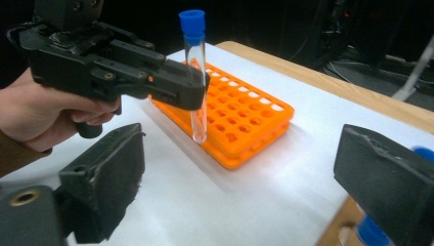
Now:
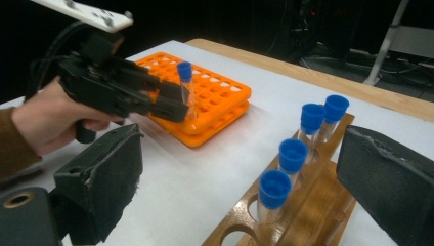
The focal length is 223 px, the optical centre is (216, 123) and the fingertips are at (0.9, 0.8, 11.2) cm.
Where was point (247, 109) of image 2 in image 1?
[287, 129]
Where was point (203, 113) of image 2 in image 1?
[243, 134]
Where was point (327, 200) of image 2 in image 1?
out of view
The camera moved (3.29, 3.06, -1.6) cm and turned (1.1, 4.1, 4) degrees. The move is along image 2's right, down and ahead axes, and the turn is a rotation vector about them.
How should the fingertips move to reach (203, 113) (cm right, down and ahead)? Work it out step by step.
In image 1: (243, 134)
Lens distortion: small
Corrected for the turn = (243, 134) rotated by (-1.1, -4.1, -4) degrees = (228, 137)
Disparity in x = 228 - 203 = 25 px
Pixels from centre = 228 - 216 = 12 px
Depth = (focal length · move right - pixels from centre · move ahead) / disparity = (223 · 3.29 - 12 · (-1.6)) / 25 = (733.67 - (-19.2)) / 25 = 752.87 / 25 = 30.1 cm
Right of the camera = (x - centre x) · depth / focal length = (203 - 216) · 30.1 / 223 = -1.8 cm
Down from the camera = (y - centre y) · depth / focal length = (113 - 123) · 30.1 / 223 = -1.3 cm
Offset = (right, down, depth) - fingertips = (-1.8, -1.3, 30.1) - (0.9, 0.8, 11.2) = (-2.7, -2.1, 18.9) cm
Is that point where the fingertips would close? no
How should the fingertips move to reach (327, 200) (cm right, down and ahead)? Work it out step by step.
In image 1: out of view, so can't triangulate
Estimated depth ≈ 22.1 cm
Right of the camera = (x - centre x) · depth / focal length = (327 - 216) · 22.1 / 223 = 11.0 cm
Down from the camera = (y - centre y) · depth / focal length = (200 - 123) · 22.1 / 223 = 7.6 cm
Offset = (right, down, depth) - fingertips = (11.0, 7.6, 22.1) - (0.9, 0.8, 11.2) = (10.1, 6.8, 10.9) cm
Is that point where the fingertips would close? no
